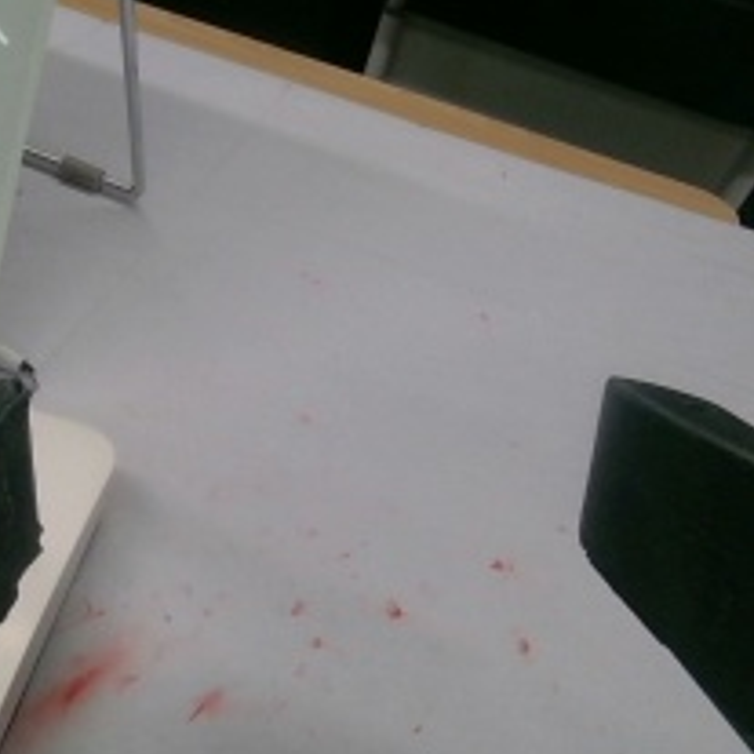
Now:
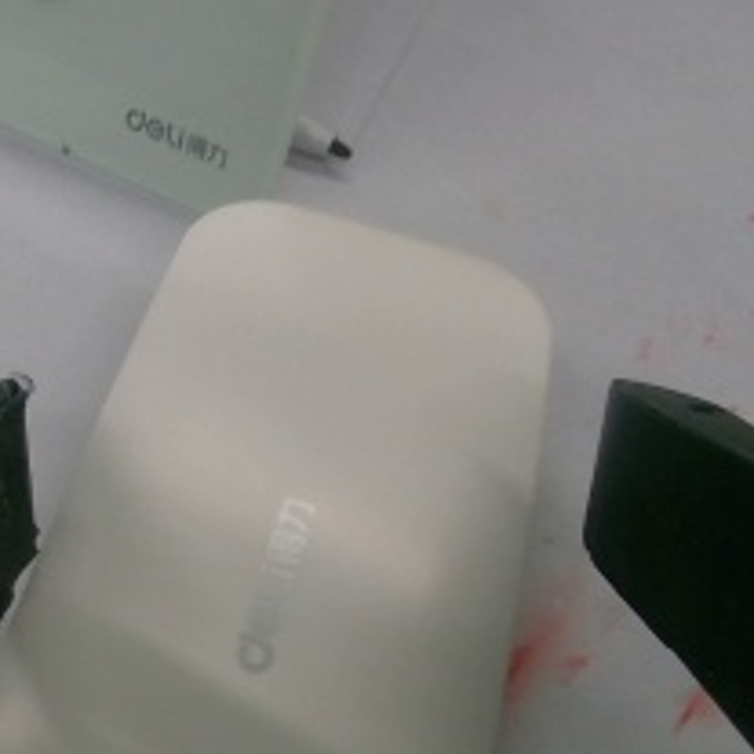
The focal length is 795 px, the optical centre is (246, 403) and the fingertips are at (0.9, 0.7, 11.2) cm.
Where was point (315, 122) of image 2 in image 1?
[12, 350]
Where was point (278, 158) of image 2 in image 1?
out of view
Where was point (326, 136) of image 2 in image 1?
[17, 358]
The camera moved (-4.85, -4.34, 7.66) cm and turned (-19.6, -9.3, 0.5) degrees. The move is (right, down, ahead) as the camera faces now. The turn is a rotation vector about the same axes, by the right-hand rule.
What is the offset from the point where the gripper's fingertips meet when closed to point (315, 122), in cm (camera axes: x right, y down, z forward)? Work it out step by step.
In image 1: (12, 350)
Lens distortion: small
With the camera's turn undone = (12, 350) rotated by (19.6, 9.3, -0.5) degrees = (133, 67)
Shift in x = 133 - 315 = -182 px
Pixels from centre = 133 - 246 = -113 px
Depth = (focal length × move right - pixels from centre × move ahead) / shift = (795 × (-4.85) - (-113) × 7.66) / (-182) = (-3855.75 - (-865.58)) / (-182) = -2990.17 / (-182) = 16.4 cm
Right of the camera = (x - centre x) × depth / focal length = (315 - 246) × 16.4 / 795 = 1.4 cm
Down from the camera = (y - centre y) × depth / focal length = (122 - 403) × 16.4 / 795 = -5.8 cm
Offset = (right, down, depth) - fingertips = (1.4, -5.8, 16.4) - (0.9, 0.7, 11.2) = (0.5, -6.5, 5.2) cm
Between the fingers? no
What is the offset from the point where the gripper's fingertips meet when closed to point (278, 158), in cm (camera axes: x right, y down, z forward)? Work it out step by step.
In image 1: out of view, so can't triangulate
Depth by eye ≈ 14.7 cm
Right of the camera = (x - centre x) × depth / focal length = (278 - 246) × 14.7 / 795 = 0.6 cm
Down from the camera = (y - centre y) × depth / focal length = (158 - 403) × 14.7 / 795 = -4.5 cm
Offset = (right, down, depth) - fingertips = (0.6, -4.5, 14.7) - (0.9, 0.7, 11.2) = (-0.3, -5.2, 3.5) cm
Between the fingers? no
